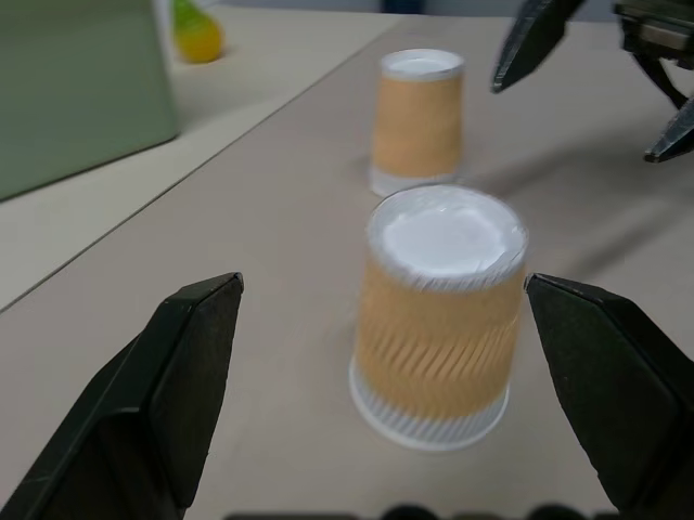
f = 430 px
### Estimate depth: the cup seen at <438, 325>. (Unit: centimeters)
15.1

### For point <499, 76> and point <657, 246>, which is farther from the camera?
point <657, 246>

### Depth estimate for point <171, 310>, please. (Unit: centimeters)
7.5

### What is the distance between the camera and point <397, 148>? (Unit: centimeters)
29.8

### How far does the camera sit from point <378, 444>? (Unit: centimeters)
18.3

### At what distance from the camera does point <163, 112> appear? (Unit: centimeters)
38.5

